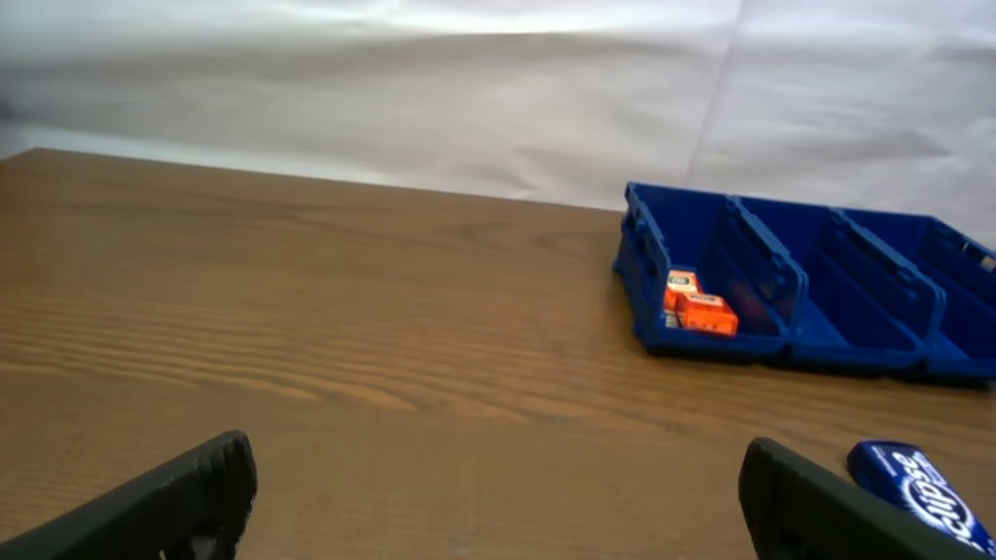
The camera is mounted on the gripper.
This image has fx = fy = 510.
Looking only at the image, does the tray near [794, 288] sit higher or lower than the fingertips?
higher

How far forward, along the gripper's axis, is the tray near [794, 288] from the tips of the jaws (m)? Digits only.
0.256

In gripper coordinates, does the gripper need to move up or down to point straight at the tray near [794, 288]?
down

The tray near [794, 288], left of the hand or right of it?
right

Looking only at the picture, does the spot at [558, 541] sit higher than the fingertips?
no

